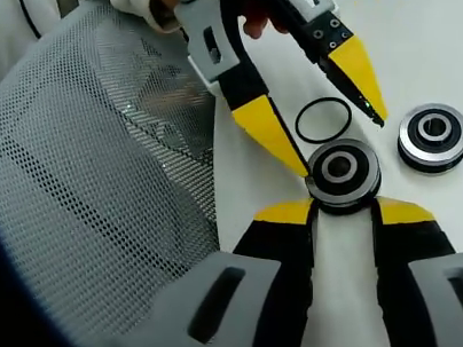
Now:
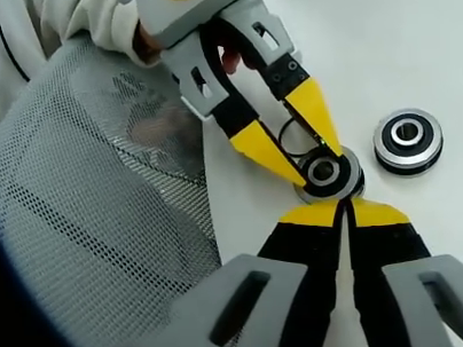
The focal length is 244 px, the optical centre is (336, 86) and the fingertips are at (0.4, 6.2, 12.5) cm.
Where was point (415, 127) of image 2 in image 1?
[443, 123]
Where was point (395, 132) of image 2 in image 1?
[422, 126]
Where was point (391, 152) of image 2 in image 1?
[416, 147]
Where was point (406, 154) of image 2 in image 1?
[432, 150]
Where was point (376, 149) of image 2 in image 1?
[400, 142]
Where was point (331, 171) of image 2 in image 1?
[348, 167]
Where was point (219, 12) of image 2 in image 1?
out of view
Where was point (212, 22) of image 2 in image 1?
out of view
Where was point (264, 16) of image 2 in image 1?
out of view
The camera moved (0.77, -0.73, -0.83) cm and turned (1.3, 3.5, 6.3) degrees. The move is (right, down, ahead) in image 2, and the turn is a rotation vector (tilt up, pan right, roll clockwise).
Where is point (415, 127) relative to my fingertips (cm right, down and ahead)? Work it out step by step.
Match in image 1: (443, 123)
Lens distortion: too large to triangulate
Estimated depth ≈ 13.9 cm
Right of the camera ≈ 4.7 cm
Down from the camera ≈ 2.5 cm
Offset = (right, down, depth) − fingertips = (4.7, 2.5, 13.9) − (0.4, 6.2, 12.5) = (4.3, -3.7, 1.4) cm
Between the fingers? no
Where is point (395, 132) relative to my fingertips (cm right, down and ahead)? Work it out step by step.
Match in image 1: (422, 126)
Lens distortion: too large to triangulate
Estimated depth ≈ 14.0 cm
Right of the camera = (x − centre x) × depth ÷ focal length = (395 − 336) × 14.0 ÷ 244 = 3.4 cm
Down from the camera = (y − centre y) × depth ÷ focal length = (132 − 86) × 14.0 ÷ 244 = 2.6 cm
Offset = (right, down, depth) − fingertips = (3.4, 2.6, 14.0) − (0.4, 6.2, 12.5) = (3.0, -3.6, 1.5) cm
Between the fingers? no
